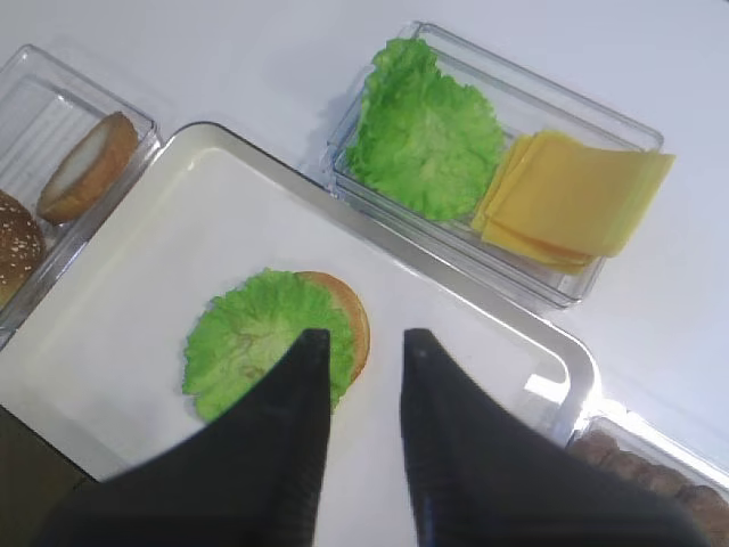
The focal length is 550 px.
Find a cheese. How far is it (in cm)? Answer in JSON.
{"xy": [575, 198], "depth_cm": 38.0}
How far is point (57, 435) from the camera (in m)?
0.39
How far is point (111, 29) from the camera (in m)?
0.49
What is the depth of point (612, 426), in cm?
34.8
